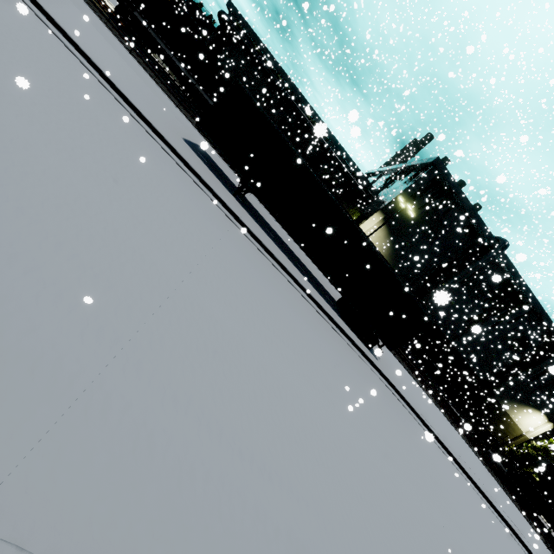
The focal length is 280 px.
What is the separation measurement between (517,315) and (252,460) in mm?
43861

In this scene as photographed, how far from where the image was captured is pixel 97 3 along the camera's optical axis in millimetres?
19781

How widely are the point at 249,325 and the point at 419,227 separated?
1265 inches

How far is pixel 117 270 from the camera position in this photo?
4422 millimetres

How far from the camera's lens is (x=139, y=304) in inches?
170

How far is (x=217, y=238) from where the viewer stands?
8.95m

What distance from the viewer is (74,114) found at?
6766 millimetres

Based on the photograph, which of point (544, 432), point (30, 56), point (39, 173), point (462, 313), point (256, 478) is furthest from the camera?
point (544, 432)

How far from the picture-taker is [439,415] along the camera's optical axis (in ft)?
67.1

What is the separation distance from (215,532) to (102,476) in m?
1.39

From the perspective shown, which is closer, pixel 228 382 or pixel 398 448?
pixel 228 382

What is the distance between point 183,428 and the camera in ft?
11.5

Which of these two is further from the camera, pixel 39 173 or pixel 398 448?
pixel 398 448

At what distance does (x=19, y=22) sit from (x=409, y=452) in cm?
1826

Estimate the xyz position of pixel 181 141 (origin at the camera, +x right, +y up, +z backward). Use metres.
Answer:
(-4.36, 6.18, -12.63)

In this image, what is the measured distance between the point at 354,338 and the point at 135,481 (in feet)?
42.7

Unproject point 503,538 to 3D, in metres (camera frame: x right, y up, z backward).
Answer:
(10.32, -11.94, -12.63)

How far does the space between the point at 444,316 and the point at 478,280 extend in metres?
5.85

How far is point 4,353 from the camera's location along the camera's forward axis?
8.42 feet

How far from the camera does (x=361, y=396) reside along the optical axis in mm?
10023

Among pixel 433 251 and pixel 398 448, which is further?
pixel 433 251

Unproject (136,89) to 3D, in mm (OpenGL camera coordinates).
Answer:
(-6256, 8335, -12320)

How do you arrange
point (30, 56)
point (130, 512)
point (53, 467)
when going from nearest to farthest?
point (53, 467) → point (130, 512) → point (30, 56)
